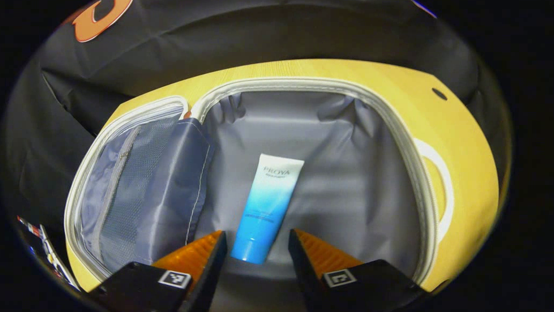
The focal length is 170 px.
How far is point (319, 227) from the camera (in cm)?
14.7
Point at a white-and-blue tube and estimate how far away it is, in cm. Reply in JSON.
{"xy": [267, 207], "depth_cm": 14.5}
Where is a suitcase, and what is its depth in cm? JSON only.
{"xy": [404, 143], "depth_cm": 11.9}
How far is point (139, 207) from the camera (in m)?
0.14
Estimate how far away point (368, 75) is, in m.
0.28
